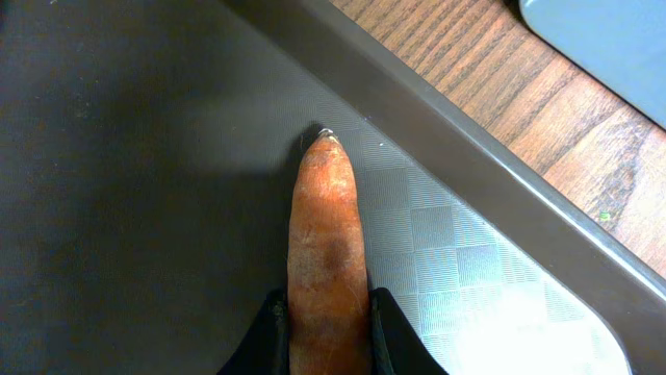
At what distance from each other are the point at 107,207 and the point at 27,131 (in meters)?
0.03

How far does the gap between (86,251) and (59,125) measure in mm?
40

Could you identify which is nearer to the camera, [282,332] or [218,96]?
[282,332]

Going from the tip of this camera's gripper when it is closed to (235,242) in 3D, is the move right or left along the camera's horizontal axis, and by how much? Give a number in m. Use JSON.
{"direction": "left", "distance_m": 0.029}

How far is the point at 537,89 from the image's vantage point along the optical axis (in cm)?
10.4

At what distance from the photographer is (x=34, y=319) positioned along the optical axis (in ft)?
0.33

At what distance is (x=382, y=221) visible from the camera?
0.10m

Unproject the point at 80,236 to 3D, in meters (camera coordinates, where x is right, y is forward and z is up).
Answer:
(-0.078, 0.102, -0.015)

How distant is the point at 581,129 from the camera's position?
0.341ft

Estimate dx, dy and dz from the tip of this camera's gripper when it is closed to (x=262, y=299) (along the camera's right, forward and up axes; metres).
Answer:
(-0.021, 0.006, 0.000)

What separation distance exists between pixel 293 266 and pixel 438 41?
3.16 inches

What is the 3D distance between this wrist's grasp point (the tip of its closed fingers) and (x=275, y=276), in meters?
0.02

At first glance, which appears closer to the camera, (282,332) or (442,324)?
(282,332)

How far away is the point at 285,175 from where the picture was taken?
10.2 cm

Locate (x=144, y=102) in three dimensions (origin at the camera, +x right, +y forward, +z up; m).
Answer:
(-0.059, 0.103, 0.026)

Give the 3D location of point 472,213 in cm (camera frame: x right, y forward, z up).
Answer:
(4.1, 10.1, -0.7)

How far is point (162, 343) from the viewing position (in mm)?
101

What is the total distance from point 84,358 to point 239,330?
4.8 cm

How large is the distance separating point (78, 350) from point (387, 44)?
13.3cm

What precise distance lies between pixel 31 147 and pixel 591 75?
0.17 meters

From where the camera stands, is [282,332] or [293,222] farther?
[293,222]

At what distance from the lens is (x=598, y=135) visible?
104 mm

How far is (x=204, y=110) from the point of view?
103 millimetres

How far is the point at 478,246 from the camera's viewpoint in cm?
10.1
